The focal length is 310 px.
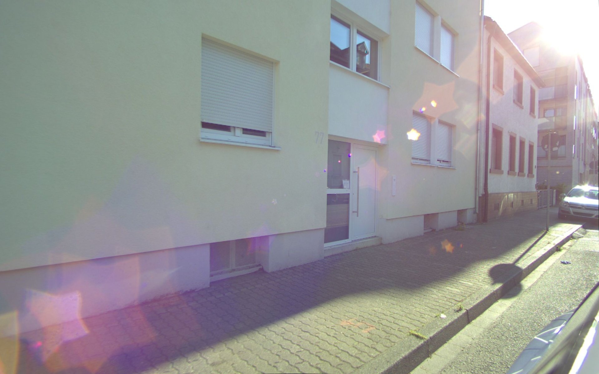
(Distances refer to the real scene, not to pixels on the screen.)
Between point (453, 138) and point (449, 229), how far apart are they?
277cm

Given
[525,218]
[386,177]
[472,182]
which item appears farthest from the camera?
[525,218]

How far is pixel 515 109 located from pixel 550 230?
262 inches

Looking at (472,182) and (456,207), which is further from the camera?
(472,182)

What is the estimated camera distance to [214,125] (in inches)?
169

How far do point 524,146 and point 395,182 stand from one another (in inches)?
500

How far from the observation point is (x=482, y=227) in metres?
9.43

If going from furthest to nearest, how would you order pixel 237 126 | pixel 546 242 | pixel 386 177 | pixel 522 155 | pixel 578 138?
pixel 578 138, pixel 522 155, pixel 546 242, pixel 386 177, pixel 237 126

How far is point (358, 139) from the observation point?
21.2ft

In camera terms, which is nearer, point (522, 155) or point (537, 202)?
point (522, 155)

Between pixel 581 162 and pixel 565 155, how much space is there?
4577 millimetres

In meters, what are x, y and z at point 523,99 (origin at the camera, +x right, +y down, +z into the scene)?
(10.98, -3.88, 14.89)

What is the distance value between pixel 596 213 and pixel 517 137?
413 cm

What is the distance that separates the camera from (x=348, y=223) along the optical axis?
20.8 ft

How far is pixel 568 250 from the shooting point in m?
7.25

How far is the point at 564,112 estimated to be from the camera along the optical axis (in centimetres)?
3444

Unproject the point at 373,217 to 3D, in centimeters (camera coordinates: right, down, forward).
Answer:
(176, 73, 698)

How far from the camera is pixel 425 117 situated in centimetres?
834

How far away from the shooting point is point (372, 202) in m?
6.95

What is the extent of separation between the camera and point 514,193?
44.9 feet

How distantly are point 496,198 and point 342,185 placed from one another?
8843mm

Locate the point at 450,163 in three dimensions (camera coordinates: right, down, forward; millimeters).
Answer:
(4835, -604, 9635)

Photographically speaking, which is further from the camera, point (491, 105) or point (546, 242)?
point (491, 105)
